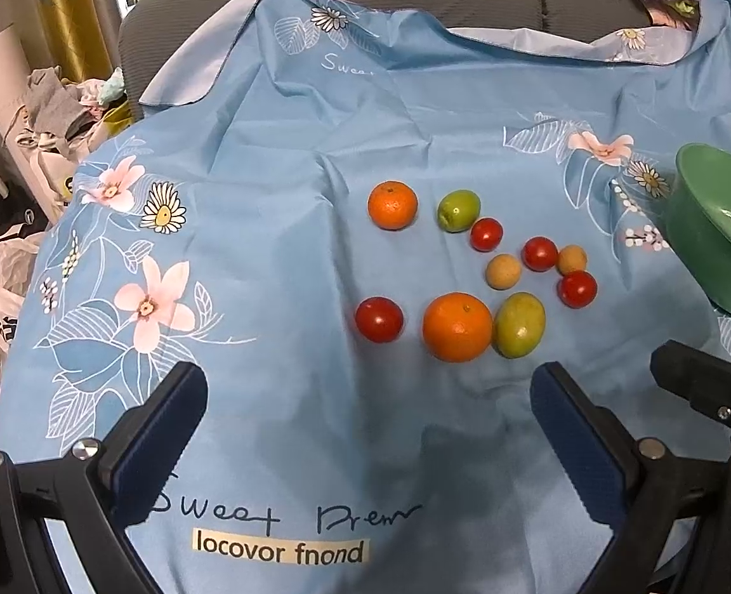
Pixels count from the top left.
the spot at pixel 69,89 camera range (centimetres): 46
greater camera distance (the spot at pixel 653,401, the spot at pixel 599,480): spot at pixel 653,401
farther from lens, the spot at pixel 109,104 or the spot at pixel 270,442: spot at pixel 109,104
more distant: the spot at pixel 211,558 or the spot at pixel 311,315: spot at pixel 311,315
est. distance the spot at pixel 311,315 to the spot at pixel 211,558 (centimetres): 17
